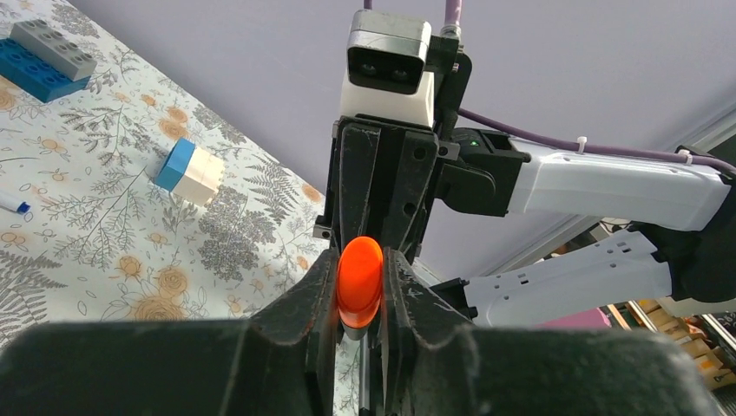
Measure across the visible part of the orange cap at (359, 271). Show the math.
Real size ≈ 3.1 cm
Opposite edges: (359, 237), (359, 328)
Size in the image = 328 − 237 = 91 px
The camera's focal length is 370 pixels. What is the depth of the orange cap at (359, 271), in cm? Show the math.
Distance from the camera = focal length × real size / size in the image = 370 × 3.1 / 91 = 12.6 cm
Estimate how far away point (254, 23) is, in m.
0.557
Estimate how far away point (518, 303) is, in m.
0.400
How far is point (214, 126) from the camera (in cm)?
57.8
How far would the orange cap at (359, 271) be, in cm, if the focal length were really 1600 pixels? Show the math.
Distance from the camera = focal length × real size / size in the image = 1600 × 3.1 / 91 = 54.5 cm
